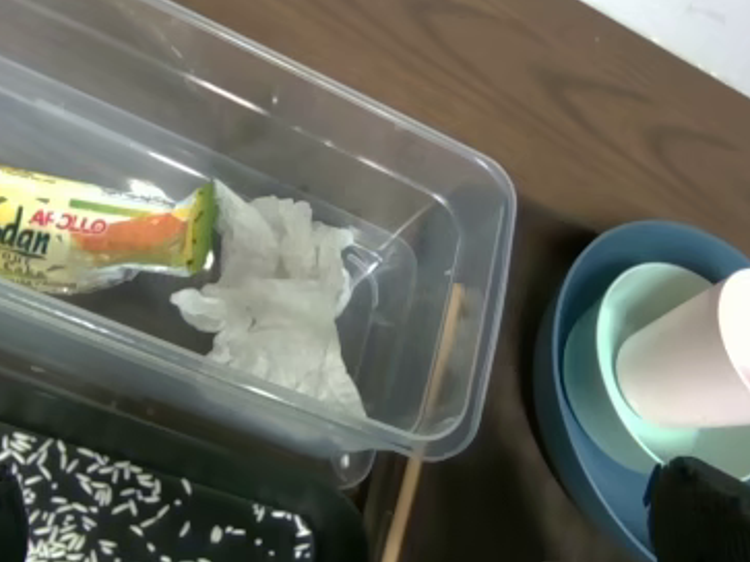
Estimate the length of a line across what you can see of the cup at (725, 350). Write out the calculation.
Actual size ≈ 6.8 cm
Edges: (721, 283), (730, 423)
Apparent size = sqrt((730 - 721)^2 + (423 - 283)^2) = 140 px
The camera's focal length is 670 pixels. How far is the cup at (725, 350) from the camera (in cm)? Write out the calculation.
Depth = focal length * actual size / apparent size = 670 * 6.8 / 140 = 32.5 cm
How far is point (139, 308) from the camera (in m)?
0.299
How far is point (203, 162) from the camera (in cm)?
34.8
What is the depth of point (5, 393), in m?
0.276
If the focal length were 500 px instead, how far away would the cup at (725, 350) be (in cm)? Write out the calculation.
Depth = focal length * actual size / apparent size = 500 * 6.8 / 140 = 24.3 cm
